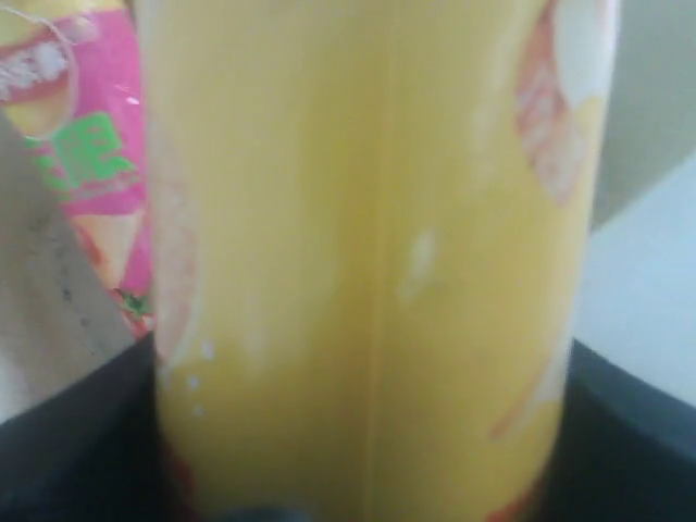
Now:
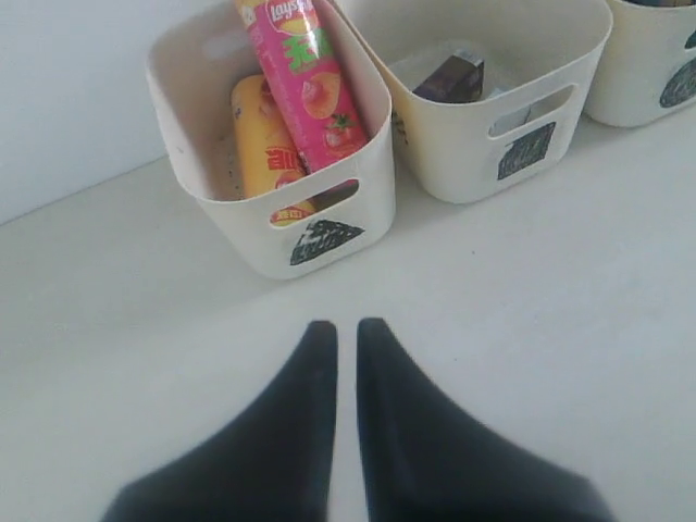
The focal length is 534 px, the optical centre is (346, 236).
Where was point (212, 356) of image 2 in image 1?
out of view
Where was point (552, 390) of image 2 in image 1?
out of view
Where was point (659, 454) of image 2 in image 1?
out of view
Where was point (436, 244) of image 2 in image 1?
hidden
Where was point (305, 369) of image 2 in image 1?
on the gripper
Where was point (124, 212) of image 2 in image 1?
out of view
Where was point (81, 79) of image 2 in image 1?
out of view
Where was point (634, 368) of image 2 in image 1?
out of view
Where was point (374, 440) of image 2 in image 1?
on the gripper
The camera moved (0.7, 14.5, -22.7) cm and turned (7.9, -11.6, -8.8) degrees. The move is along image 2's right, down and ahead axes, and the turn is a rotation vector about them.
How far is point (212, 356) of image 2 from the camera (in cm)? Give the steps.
Same point in image 1: out of view, so can't triangulate
Depth by eye ≈ 50.0 cm
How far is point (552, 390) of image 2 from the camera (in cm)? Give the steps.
Same point in image 1: out of view, so can't triangulate
Depth by eye ≈ 42.4 cm
